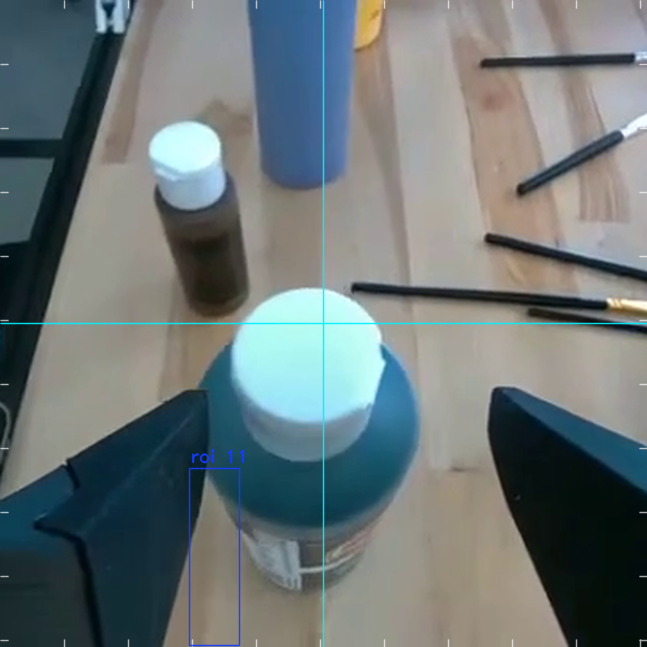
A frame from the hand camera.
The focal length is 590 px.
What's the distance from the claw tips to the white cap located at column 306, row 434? ~0.013 meters.
